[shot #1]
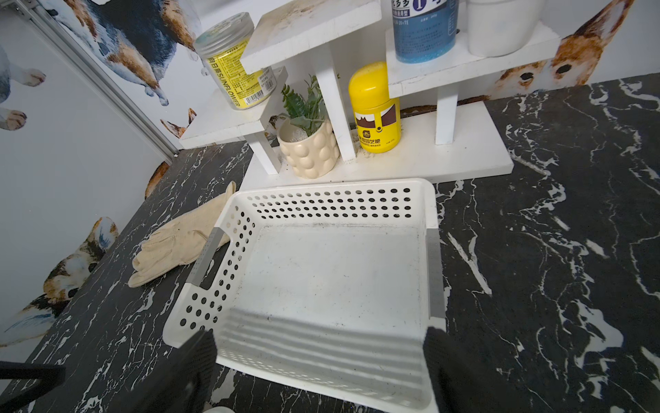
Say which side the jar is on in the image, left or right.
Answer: Left.
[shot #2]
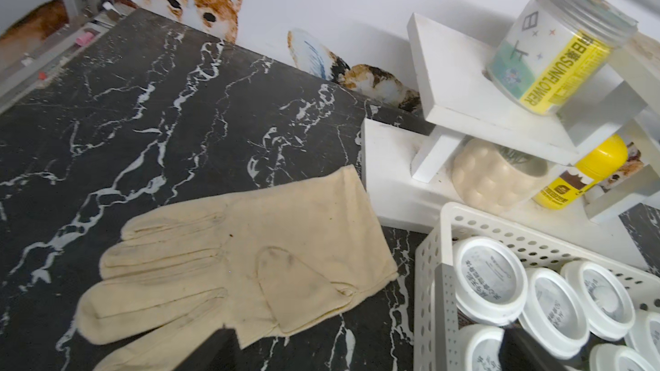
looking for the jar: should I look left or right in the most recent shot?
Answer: Right.
